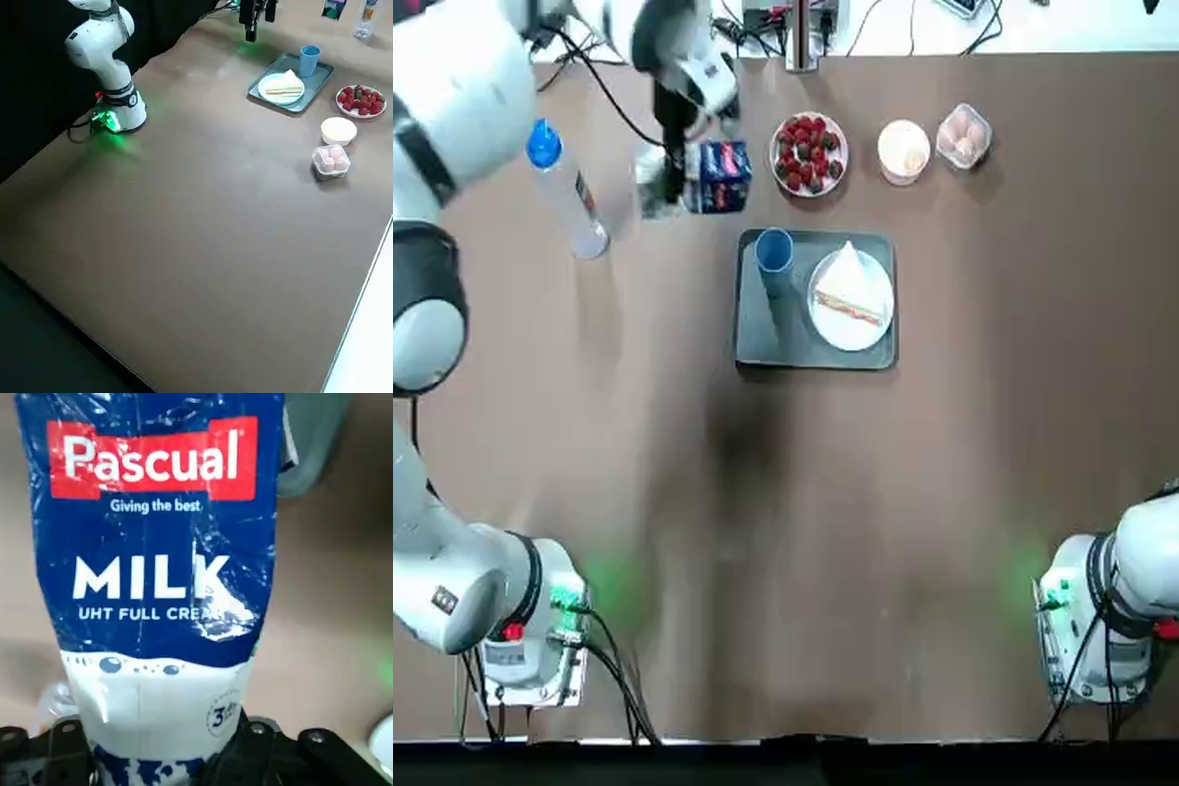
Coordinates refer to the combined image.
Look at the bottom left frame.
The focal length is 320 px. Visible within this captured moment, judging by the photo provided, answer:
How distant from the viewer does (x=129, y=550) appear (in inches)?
2.90

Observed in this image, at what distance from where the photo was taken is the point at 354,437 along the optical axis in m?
0.367

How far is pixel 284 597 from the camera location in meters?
0.444

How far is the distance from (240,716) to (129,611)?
6.7 cm

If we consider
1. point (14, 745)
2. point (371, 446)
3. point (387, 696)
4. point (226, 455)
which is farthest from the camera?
point (387, 696)

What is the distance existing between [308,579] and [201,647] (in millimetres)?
391

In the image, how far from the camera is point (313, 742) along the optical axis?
0.318ft

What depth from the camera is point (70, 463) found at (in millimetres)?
70

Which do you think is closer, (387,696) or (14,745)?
(14,745)

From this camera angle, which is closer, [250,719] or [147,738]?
[147,738]

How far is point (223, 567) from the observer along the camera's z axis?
0.075m

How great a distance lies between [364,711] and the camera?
0.567 meters

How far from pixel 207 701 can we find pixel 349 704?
56.8 centimetres

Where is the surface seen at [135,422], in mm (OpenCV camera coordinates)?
(-13, -37, 69)

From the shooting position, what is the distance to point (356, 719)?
57.4cm

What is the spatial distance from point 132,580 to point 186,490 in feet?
0.079

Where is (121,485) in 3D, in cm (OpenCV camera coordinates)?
(-1.7, -2.3, 7.1)

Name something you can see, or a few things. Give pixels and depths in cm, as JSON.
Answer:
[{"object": "carton", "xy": [159, 557], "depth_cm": 7.4}]
